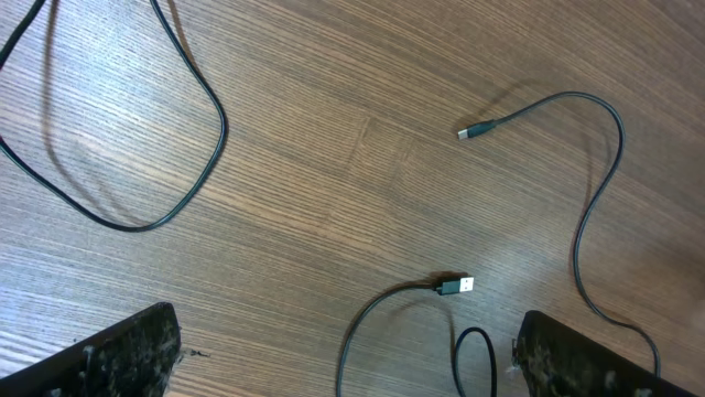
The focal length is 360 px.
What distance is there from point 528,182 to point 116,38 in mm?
311

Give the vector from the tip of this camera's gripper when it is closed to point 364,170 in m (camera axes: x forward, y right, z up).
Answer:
(0.166, 0.009, 0.055)

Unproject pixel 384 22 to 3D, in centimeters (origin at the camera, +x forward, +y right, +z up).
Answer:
(25.2, 2.2, 12.5)

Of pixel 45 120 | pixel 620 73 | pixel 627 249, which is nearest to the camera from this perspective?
pixel 45 120

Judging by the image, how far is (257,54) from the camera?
0.776 ft

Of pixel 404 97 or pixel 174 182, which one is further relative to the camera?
pixel 404 97

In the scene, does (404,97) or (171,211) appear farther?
(404,97)

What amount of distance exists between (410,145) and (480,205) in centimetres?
7.7

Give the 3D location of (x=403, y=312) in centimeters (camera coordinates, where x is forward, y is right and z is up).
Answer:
(28.1, 4.0, -8.9)

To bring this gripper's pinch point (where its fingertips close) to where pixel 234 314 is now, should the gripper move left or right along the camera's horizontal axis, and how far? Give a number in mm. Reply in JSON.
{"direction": "left", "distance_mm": 84}

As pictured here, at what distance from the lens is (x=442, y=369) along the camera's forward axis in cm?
29.5

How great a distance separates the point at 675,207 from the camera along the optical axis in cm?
32.9

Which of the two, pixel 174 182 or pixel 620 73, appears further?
pixel 620 73

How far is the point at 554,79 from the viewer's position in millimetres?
286

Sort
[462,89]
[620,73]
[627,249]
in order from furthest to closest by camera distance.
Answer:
[627,249], [620,73], [462,89]

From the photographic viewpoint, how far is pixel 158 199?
233 mm

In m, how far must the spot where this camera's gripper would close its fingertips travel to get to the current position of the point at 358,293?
0.180

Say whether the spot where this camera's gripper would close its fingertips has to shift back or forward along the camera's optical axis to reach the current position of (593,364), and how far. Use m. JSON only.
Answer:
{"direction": "back", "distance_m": 0.028}

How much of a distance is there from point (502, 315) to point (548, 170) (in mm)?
128

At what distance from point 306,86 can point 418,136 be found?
8.8 centimetres

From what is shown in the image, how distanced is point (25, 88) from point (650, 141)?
0.471m

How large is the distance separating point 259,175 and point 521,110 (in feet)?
0.682

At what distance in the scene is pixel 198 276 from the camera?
245 mm

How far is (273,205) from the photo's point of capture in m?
0.250

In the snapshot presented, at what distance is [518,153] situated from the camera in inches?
11.30

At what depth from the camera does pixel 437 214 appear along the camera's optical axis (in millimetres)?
278

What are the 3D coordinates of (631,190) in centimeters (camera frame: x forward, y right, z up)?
(31.6, 24.9, 0.8)
